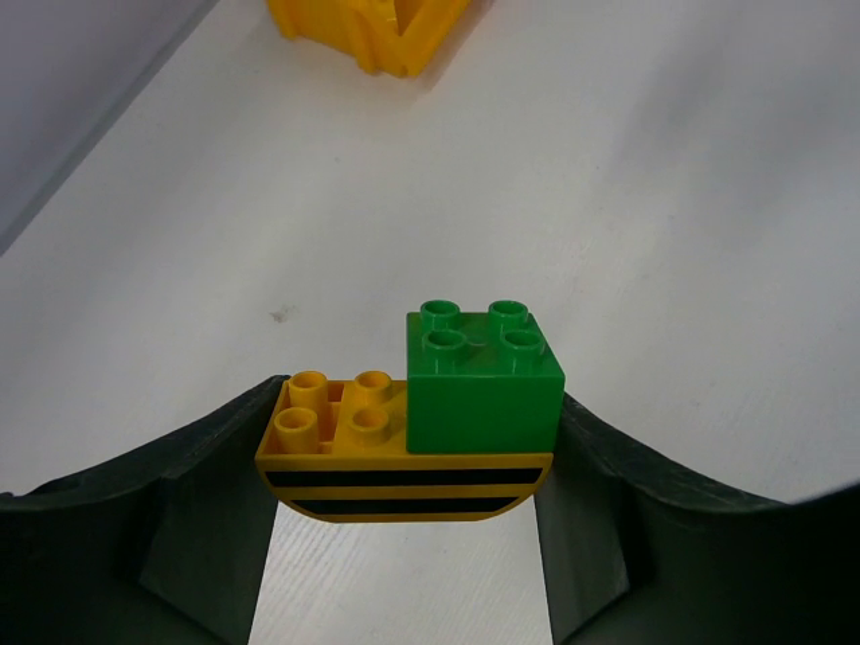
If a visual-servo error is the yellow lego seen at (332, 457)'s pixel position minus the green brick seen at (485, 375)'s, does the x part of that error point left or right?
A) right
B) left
B
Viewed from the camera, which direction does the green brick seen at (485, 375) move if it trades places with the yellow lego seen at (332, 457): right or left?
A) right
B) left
B
